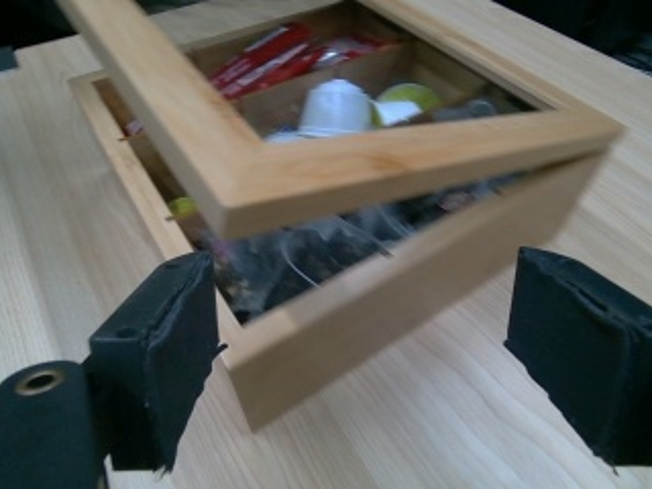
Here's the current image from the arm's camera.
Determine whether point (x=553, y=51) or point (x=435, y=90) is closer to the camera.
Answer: point (x=435, y=90)
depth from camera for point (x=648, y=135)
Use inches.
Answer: 14.4
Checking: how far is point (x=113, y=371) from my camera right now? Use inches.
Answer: 2.5
